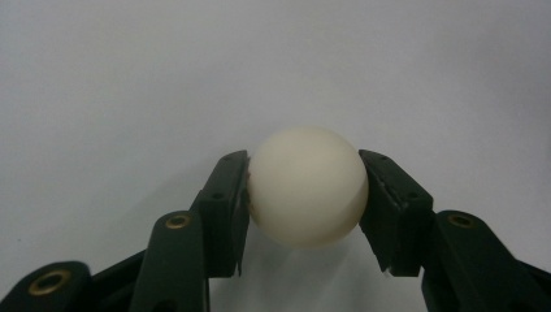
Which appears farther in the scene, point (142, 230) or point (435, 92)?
point (435, 92)

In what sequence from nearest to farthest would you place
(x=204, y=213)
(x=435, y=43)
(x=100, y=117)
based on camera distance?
(x=204, y=213), (x=100, y=117), (x=435, y=43)

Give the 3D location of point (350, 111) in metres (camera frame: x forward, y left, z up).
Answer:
(0.161, -0.042, 0.026)

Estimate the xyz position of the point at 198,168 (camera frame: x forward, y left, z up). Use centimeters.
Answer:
(12.9, 3.5, -0.6)

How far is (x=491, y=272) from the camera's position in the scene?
5.1 cm

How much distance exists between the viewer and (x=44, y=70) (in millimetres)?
143

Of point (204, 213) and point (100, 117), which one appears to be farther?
point (100, 117)

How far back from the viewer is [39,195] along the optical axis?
113 millimetres

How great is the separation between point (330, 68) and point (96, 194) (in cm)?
14.3

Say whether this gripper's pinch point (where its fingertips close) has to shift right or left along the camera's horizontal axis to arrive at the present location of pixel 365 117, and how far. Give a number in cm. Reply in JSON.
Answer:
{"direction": "right", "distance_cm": 4.1}

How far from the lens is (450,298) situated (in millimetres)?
62

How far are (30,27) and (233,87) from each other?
11.7cm

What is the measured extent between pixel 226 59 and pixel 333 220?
0.423 feet

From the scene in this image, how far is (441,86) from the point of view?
0.18m

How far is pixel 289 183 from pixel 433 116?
139 millimetres

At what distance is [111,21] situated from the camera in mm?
168

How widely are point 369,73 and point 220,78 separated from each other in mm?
94

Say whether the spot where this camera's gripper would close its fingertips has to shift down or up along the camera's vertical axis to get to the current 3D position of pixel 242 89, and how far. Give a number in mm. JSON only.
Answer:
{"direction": "up", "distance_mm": 45}

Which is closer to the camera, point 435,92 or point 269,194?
point 269,194

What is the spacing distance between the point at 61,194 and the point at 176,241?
3.32 inches

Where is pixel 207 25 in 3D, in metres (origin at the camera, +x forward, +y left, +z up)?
(0.180, 0.044, 0.084)

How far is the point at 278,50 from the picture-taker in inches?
7.01

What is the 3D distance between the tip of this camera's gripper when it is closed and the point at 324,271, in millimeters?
40

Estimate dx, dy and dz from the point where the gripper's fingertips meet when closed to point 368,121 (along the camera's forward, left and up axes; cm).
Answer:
(4.5, -4.3, 2.7)

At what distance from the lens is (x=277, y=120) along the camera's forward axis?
15.0 cm

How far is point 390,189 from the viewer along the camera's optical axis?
0.07 meters

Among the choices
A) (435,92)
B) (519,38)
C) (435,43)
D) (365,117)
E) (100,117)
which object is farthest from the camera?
(519,38)
